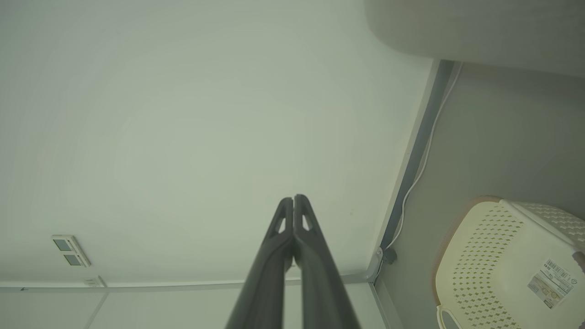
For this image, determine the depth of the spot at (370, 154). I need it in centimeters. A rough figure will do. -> about 77 centimeters
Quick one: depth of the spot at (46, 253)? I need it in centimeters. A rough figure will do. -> about 85 centimeters
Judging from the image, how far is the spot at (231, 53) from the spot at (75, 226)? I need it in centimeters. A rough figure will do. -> about 83 centimeters
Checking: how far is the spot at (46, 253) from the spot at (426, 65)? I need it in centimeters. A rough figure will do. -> about 151 centimeters
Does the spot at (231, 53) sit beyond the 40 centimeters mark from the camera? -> yes
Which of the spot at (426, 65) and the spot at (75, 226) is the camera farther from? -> the spot at (75, 226)
